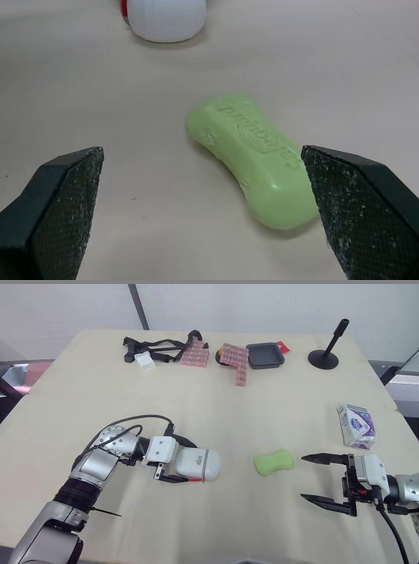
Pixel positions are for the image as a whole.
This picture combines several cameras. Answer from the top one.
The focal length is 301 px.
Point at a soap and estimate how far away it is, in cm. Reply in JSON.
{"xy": [255, 157], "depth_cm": 15.4}
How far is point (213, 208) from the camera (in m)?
0.162
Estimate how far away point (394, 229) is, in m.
0.061
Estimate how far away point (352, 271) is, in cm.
7.5
